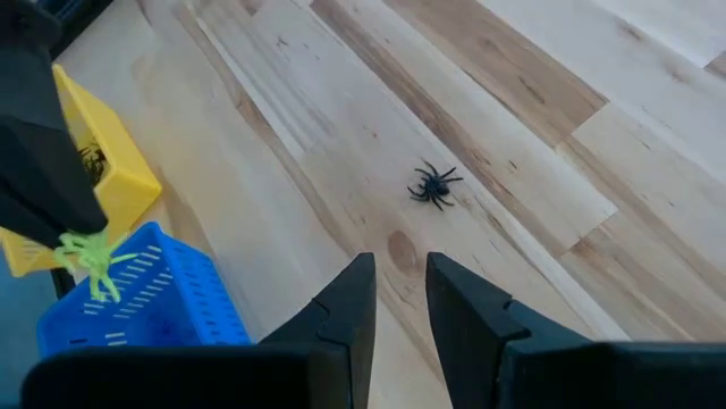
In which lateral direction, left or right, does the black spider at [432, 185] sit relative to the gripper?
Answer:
right
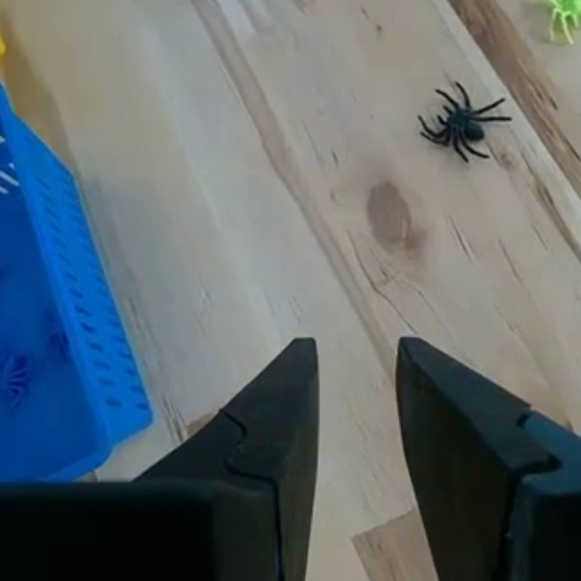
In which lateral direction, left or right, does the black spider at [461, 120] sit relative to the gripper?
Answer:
right
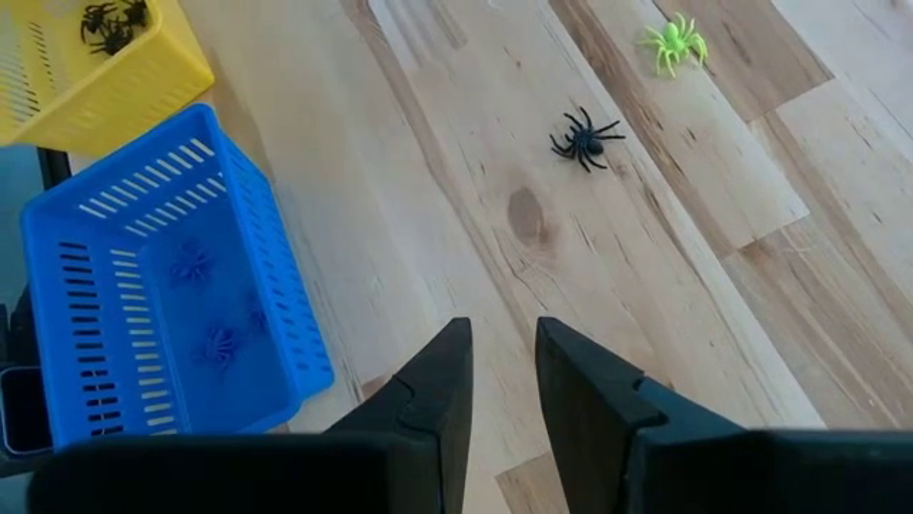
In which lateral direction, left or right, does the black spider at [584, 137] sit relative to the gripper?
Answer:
right
